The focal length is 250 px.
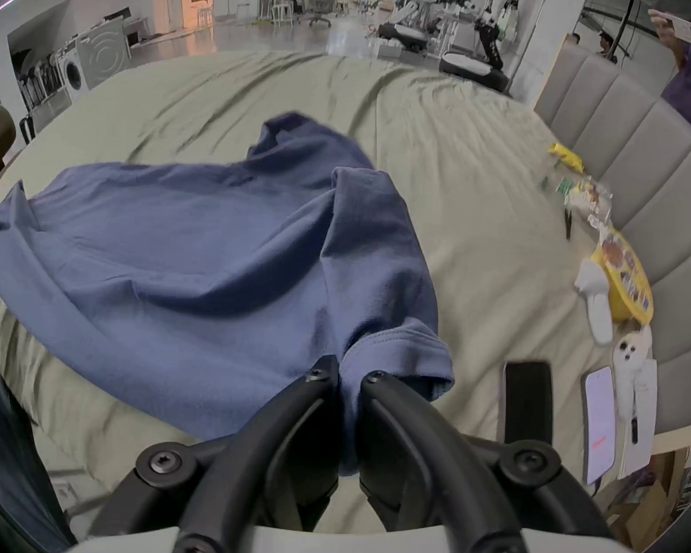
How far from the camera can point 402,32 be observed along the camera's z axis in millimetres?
2250

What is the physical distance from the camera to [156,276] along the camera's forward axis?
0.659ft

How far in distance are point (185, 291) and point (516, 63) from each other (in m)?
3.740

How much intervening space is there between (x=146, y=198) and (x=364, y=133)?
0.351m

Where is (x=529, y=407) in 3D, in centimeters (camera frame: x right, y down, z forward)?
(18.7, 14.2, 19.5)

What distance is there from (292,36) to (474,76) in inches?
115.08

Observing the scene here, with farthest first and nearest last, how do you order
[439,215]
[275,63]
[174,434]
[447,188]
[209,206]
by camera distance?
[275,63] > [447,188] > [439,215] > [209,206] > [174,434]

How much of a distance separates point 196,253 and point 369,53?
3489mm

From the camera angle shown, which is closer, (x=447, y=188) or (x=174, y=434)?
(x=174, y=434)

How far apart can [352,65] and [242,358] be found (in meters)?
0.804

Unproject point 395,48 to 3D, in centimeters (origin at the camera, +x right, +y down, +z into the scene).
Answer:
(59.9, -267.8, 213.1)

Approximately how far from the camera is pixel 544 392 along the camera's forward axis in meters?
0.202

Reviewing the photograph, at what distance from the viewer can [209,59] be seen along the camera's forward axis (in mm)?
587

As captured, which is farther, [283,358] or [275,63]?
[275,63]

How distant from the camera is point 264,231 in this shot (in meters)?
0.248

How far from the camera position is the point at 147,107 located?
0.391 meters

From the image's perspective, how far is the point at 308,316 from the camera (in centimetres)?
19.7

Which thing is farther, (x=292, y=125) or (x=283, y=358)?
(x=292, y=125)

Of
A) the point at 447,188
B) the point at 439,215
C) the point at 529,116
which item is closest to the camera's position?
the point at 439,215

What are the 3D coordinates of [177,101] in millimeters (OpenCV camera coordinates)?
(-395, -391, 403)

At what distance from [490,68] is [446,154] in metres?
2.482

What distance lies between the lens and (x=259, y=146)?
299 mm

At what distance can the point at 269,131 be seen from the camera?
31.0cm
